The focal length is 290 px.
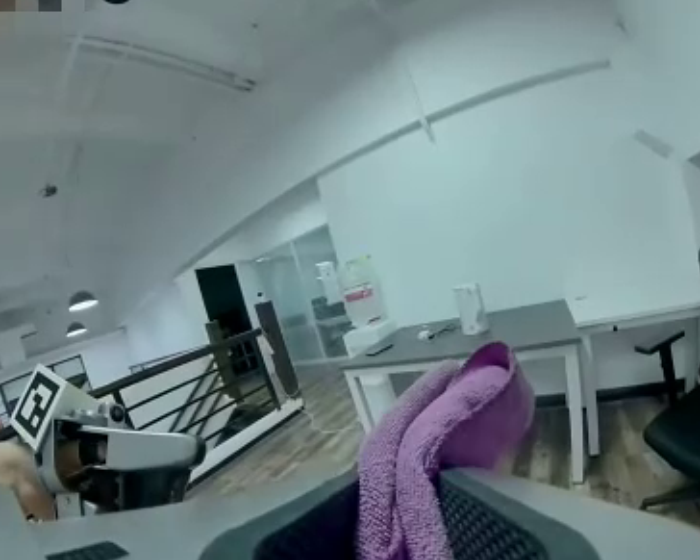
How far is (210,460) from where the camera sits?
224.6 cm

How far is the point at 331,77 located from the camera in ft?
7.49

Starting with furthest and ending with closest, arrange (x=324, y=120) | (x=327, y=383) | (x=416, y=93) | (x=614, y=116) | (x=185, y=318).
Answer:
1. (x=185, y=318)
2. (x=327, y=383)
3. (x=324, y=120)
4. (x=416, y=93)
5. (x=614, y=116)

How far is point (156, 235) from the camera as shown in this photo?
4.53 m

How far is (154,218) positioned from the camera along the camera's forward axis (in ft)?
14.78

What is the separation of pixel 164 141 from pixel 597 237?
4.70 meters

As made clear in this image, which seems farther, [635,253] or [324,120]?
[324,120]

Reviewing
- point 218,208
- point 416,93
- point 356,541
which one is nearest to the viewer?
point 356,541

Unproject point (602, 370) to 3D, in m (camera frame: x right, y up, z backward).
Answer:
(1.572, -0.528, -1.346)

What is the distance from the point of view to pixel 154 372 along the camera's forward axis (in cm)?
219.0

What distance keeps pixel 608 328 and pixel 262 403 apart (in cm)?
338.7

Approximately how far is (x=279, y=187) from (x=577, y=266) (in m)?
2.50

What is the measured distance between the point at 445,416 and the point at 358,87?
8.458ft

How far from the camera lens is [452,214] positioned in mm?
1840

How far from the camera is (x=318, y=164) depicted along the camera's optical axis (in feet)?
8.01

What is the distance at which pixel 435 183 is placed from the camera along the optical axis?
1.89 metres

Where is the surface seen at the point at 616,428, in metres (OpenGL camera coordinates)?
(1.458, -0.788, -1.065)

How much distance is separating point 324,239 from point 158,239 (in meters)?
2.93

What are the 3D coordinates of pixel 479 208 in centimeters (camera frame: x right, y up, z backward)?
(80.4, 47.2, -172.8)

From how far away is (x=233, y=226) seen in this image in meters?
3.23

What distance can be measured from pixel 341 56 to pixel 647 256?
8.684 ft

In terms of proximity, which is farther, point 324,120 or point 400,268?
point 324,120

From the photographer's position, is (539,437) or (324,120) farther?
(324,120)
